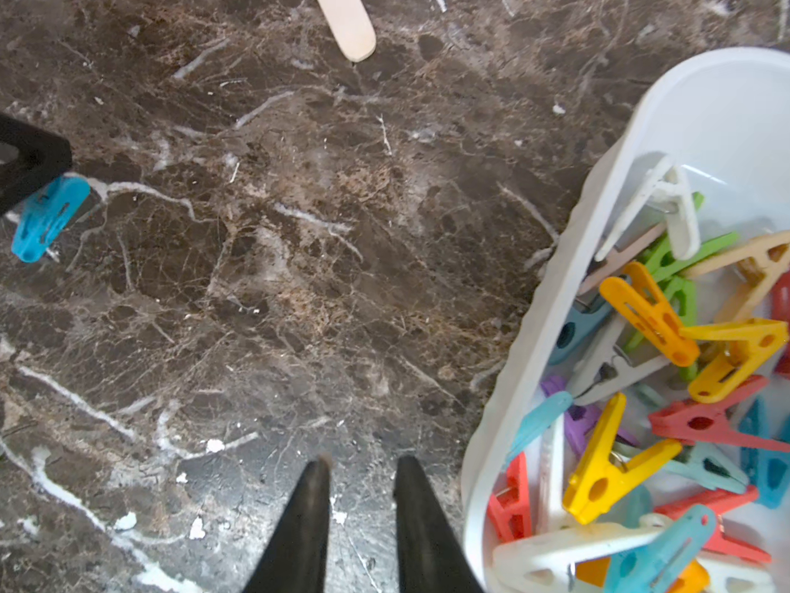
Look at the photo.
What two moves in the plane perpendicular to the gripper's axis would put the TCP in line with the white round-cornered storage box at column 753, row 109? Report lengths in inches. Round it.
Right 7 inches, then up 3 inches

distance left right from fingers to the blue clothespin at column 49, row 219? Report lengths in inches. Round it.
Left 7 inches

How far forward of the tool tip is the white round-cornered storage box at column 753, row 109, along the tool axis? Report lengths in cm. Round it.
12 centimeters

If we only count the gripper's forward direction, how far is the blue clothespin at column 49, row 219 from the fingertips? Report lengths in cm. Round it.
13 centimeters

